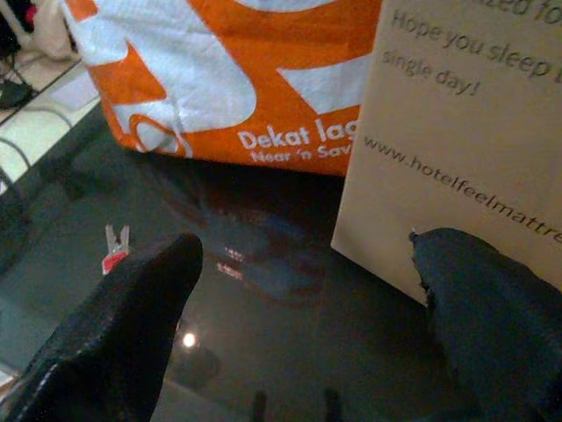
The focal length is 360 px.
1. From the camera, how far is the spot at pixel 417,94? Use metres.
Around 0.139 metres
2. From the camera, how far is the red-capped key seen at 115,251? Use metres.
Around 0.277 metres
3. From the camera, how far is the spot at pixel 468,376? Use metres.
Around 0.077 metres
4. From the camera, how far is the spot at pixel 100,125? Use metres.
Around 0.372 metres
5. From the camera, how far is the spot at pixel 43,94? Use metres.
Around 0.404 metres
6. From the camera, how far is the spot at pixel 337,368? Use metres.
Around 0.225 metres
